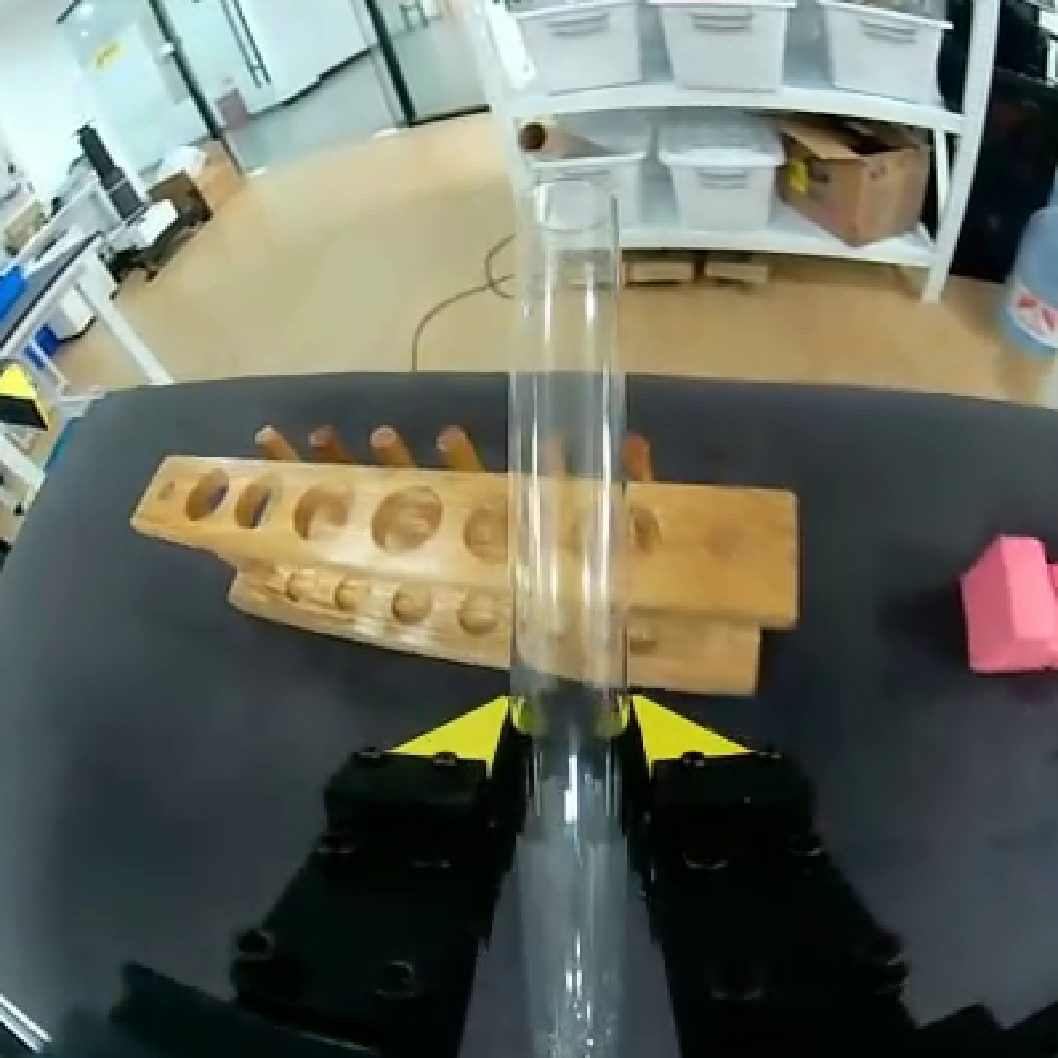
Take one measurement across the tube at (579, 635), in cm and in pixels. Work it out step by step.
Actual size: about 2.0 cm
Opposite edges: (514, 635), (626, 635)
Size in pixels = 626 - 514 = 112 px
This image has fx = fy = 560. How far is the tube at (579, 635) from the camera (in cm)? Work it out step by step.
Depth = focal length * actual size / size in pixels = 560 * 2.0 / 112 = 10.0 cm
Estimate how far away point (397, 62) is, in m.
2.399
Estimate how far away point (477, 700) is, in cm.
20.7
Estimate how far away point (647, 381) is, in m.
0.281
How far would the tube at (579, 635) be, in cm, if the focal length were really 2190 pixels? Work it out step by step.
Depth = focal length * actual size / size in pixels = 2190 * 2.0 / 112 = 39.1 cm
